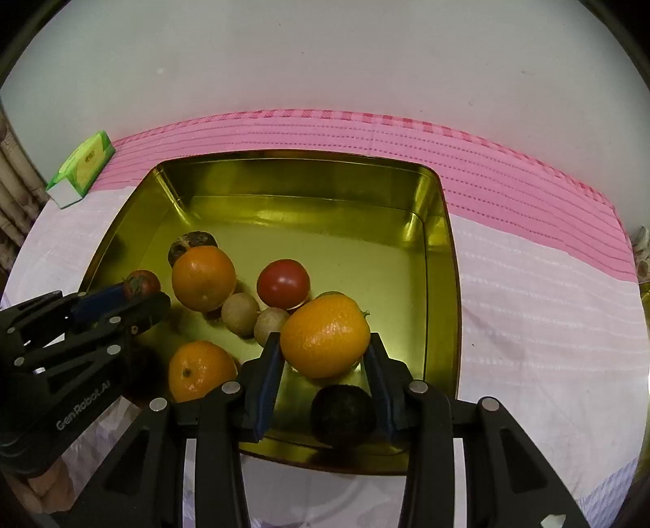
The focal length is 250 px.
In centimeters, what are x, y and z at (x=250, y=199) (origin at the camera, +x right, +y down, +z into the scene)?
(-6.3, -6.6, 20.4)

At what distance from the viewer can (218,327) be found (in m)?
0.152

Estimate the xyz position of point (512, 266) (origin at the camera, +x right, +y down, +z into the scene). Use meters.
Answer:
(0.154, -0.007, 0.162)

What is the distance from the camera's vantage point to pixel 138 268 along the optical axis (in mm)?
177

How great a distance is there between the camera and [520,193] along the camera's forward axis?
0.652 ft

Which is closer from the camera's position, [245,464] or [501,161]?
[245,464]

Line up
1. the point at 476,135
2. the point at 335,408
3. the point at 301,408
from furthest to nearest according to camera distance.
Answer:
the point at 476,135 → the point at 301,408 → the point at 335,408

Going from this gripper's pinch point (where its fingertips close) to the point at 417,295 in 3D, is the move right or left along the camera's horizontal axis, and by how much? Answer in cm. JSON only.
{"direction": "right", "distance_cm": 6.1}

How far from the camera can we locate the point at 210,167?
179 millimetres

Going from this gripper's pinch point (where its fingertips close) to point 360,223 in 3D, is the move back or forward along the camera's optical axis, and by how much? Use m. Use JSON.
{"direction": "forward", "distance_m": 0.056}

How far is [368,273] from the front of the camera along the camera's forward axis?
16.5cm

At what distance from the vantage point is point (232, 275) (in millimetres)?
141

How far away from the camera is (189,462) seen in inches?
4.27

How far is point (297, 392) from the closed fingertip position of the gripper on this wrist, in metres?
0.034

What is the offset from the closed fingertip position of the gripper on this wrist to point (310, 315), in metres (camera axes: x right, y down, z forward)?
(-0.006, -0.020, -0.025)

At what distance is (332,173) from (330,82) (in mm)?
178

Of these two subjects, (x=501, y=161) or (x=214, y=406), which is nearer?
(x=214, y=406)

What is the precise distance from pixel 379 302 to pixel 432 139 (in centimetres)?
21.1

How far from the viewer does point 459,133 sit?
9.43 inches

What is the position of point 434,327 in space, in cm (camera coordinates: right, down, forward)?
(6.4, 3.0, 13.2)

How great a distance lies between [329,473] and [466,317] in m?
0.129

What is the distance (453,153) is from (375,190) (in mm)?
136

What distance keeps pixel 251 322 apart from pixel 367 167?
0.407 feet

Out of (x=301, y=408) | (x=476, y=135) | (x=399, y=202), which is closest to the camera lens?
(x=301, y=408)

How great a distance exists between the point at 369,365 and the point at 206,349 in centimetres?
8.1

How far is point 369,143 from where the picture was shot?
0.237 m

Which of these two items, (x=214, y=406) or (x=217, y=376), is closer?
(x=214, y=406)
